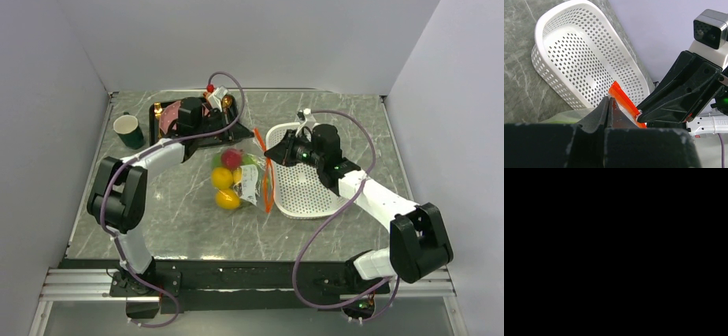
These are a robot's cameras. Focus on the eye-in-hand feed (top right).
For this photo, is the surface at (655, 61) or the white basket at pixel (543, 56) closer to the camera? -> the white basket at pixel (543, 56)
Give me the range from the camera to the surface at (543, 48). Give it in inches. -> around 8.6 in
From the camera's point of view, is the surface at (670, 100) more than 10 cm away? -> yes
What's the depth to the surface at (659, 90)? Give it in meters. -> around 0.210 m
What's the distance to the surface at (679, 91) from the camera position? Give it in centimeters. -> around 19.7 cm
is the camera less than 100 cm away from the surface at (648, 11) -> yes
